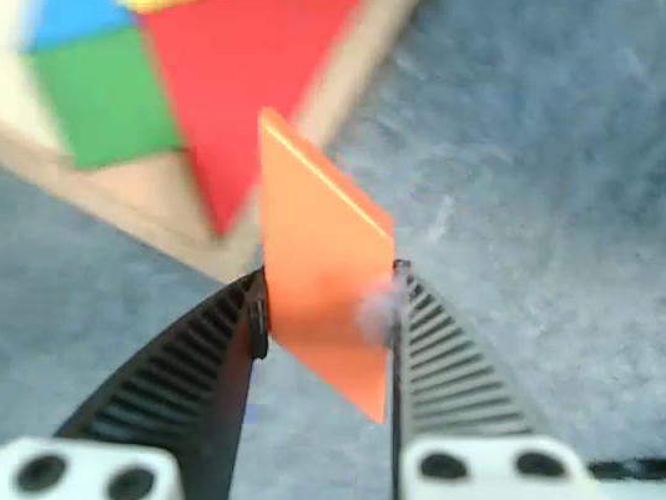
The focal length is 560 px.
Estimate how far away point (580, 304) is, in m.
0.186
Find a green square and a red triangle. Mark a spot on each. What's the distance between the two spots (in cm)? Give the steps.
Green square: pixel (99, 82), depth ≈ 15.6 cm
Red triangle: pixel (240, 51), depth ≈ 15.0 cm
Difference in the image plane ≈ 4.0 cm
Depth difference = 15.6 - 15.0 = 0.6 cm
Distance = √(difference in the image plane² + depth difference²) = √(4.0² + 0.6²) = 4.0 cm
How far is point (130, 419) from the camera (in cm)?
8.7
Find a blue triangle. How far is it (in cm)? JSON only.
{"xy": [79, 8], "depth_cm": 14.8}
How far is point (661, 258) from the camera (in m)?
0.176
